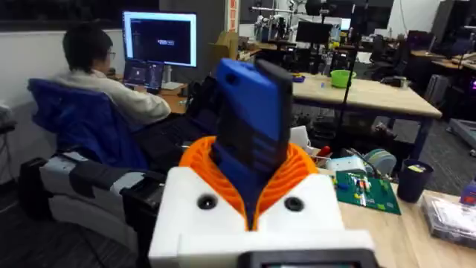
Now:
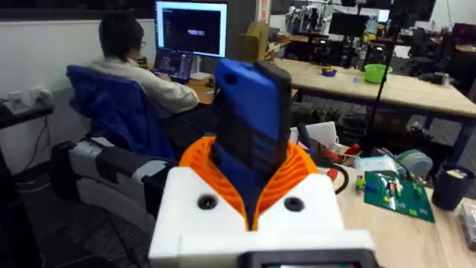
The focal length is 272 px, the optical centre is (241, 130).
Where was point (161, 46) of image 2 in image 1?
[130, 57]
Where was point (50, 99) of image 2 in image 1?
[10, 115]
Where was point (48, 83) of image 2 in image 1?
[7, 98]
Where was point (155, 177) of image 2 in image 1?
[134, 189]
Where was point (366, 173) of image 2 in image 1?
[337, 172]
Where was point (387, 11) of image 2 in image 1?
[349, 20]
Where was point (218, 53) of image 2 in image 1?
[189, 63]
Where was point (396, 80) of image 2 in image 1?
[360, 84]
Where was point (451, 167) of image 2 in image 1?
[412, 163]
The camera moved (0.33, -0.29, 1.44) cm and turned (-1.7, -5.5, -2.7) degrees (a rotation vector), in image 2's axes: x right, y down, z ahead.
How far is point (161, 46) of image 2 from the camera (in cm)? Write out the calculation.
Same point in image 1: (130, 57)
Lens distortion: small
Without the rotation = (130, 57) rotated by (1.7, 5.5, 2.7) degrees = (162, 46)
Parallax in x = 162 - 161 = 1 px, too small to triangulate
Depth by eye ~ 201.2 cm
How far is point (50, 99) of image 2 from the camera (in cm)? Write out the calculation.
Same point in image 1: (10, 115)
Lens distortion: small
Without the rotation = (10, 115) rotated by (1.7, 5.5, 2.7) degrees = (52, 99)
Parallax in x = 52 - 50 = 2 px, too small to triangulate
Depth by eye ~ 195.3 cm
